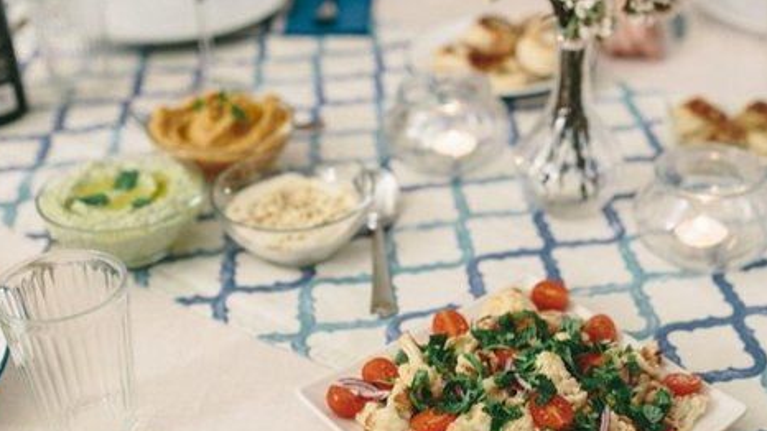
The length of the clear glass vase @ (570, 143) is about 132 millimeters.
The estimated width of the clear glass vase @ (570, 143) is 74 millimeters.
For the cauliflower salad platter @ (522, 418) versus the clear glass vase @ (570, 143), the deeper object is the clear glass vase.
